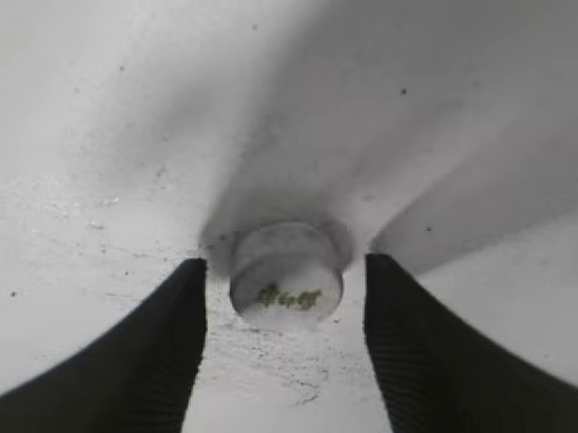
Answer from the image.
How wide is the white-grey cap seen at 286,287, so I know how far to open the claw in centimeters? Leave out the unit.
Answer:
2.8
